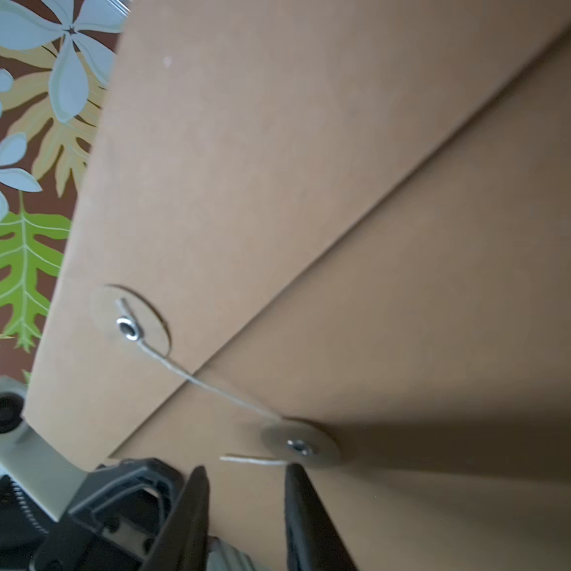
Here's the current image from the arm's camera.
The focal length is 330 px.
the round disc at (296, 441) up/down offset (gripper frame) (metres): up by 0.011
the round disc at (296, 441) left-right relation to gripper: right
